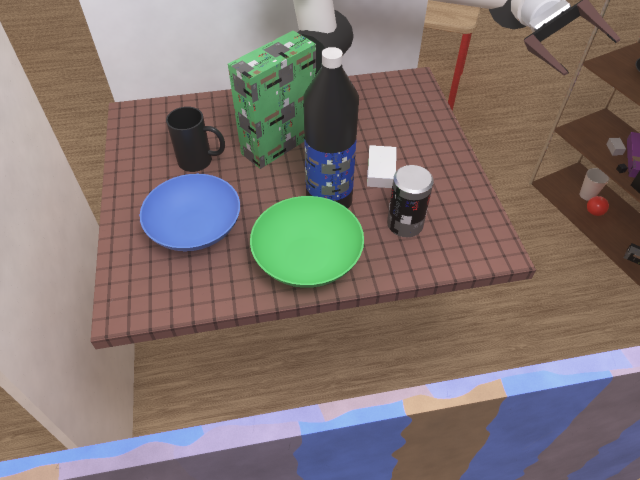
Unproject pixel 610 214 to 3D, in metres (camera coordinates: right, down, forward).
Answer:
(1.088, -0.096, 2.082)

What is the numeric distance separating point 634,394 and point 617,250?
5.613ft

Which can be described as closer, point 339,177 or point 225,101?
point 339,177

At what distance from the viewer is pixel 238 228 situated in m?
1.009

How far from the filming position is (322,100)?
0.840 m

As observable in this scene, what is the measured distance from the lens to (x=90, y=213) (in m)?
1.479

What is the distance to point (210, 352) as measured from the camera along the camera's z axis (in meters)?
1.733

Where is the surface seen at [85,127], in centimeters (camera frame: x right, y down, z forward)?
(-101.3, -48.6, 240.0)

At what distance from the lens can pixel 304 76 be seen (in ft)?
3.394

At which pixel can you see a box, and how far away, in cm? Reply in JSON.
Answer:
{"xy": [381, 166], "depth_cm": 107.1}

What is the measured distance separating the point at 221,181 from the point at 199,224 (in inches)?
3.49

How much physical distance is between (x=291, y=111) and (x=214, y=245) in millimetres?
300

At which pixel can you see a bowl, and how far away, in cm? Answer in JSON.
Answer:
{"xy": [190, 212], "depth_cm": 102.7}

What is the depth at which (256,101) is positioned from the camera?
3.221 ft

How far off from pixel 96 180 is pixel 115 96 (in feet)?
3.129

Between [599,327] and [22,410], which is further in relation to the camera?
[599,327]

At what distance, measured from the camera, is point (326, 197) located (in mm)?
990

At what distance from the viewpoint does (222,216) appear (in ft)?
3.336
